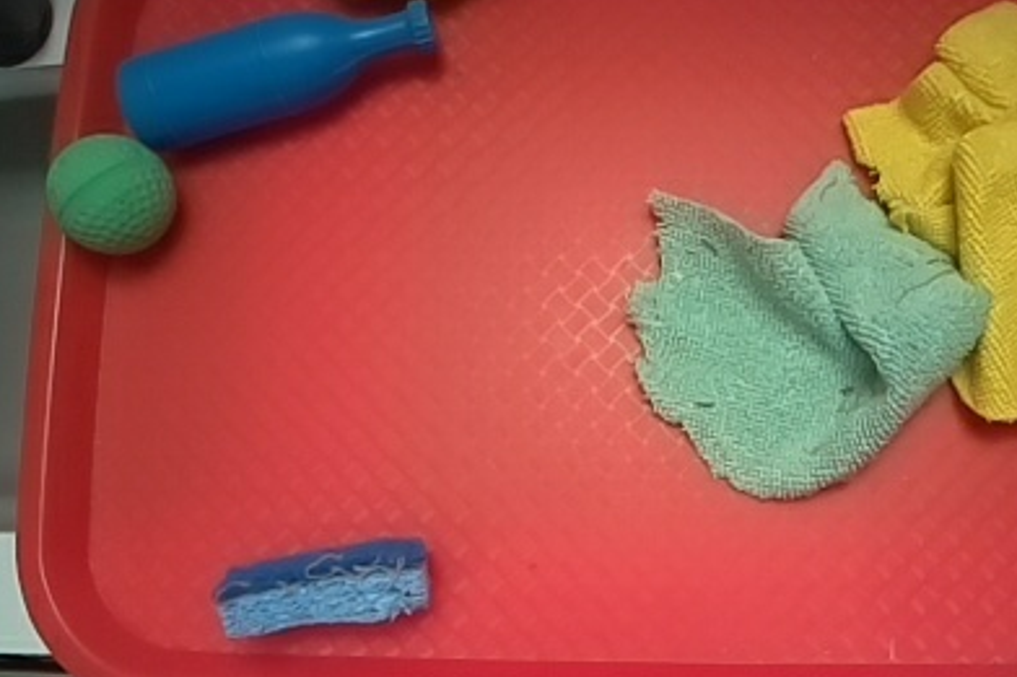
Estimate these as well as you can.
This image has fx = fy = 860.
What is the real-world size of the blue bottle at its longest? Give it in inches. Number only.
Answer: 4.4
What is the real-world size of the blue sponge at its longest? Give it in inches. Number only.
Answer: 2.6
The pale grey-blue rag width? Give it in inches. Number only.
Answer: 4.3
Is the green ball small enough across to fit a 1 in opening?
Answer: no
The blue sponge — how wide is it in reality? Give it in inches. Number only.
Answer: 0.9
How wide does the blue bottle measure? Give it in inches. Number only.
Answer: 1.3
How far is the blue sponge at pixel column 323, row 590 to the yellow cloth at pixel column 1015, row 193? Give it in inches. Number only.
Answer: 9.6
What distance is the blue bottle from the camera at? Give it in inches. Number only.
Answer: 11.2
